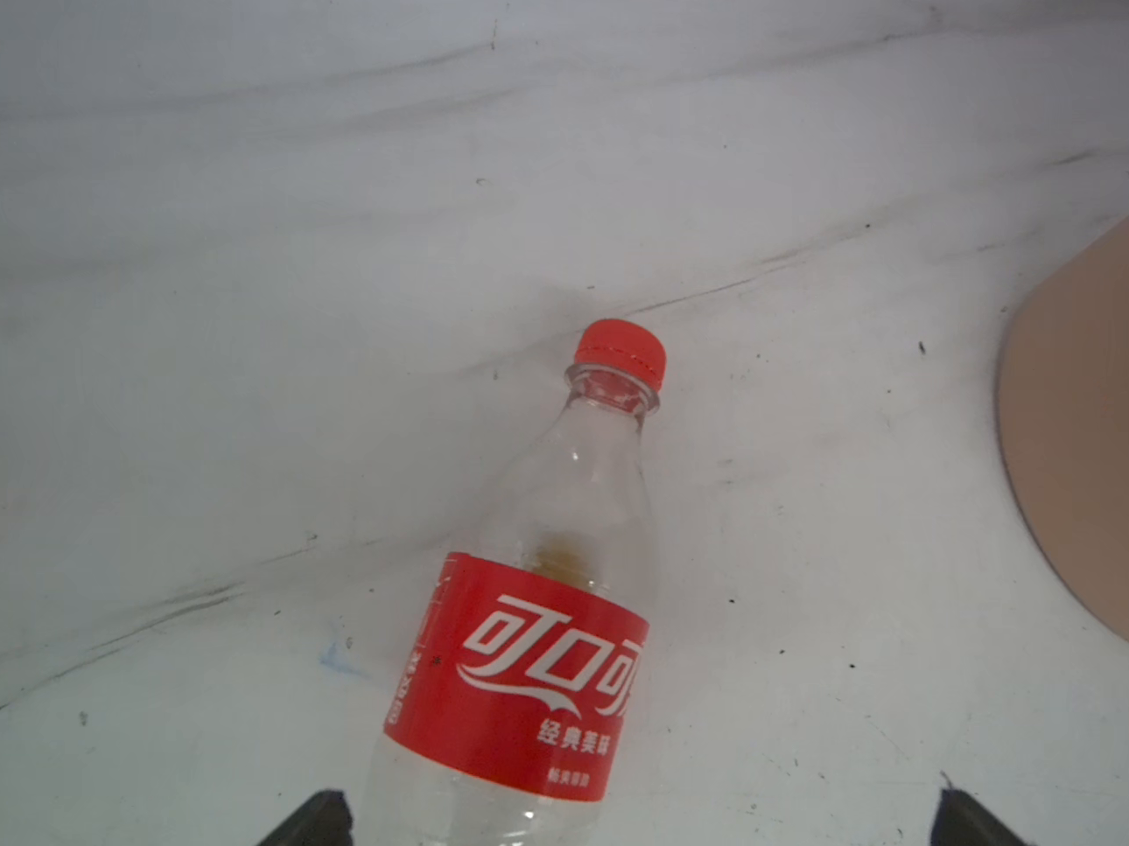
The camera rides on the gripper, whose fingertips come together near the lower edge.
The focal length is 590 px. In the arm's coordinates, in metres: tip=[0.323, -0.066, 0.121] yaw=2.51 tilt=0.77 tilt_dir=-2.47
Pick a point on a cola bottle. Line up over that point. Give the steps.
Cola bottle: pixel (512, 681)
Going straight down, the gripper lands at: (563, 760)
Offset right in the picture ≈ -0.014 m
Offset up in the picture ≈ 0.017 m
Picture right, in the arm's axes = (cos(yaw), sin(yaw)) = (cos(2.51), sin(2.51)) = (-0.807, 0.590)
Picture up, in the arm's axes = (-sin(yaw), cos(yaw)) = (-0.590, -0.807)
Move = offset right × picture right + offset up × picture up = -0.014 × (-0.807, 0.590) + 0.017 × (-0.590, -0.807) = (0.001, -0.022) m
Target = tip + move = (0.323, -0.066) + (0.001, -0.022) = (0.324, -0.088) m
Distance to move = √(0.001² + (-0.022)²) = 0.022 m
Lined up already (within 0.02 m)? 0.022 ≥ 0.02, so no
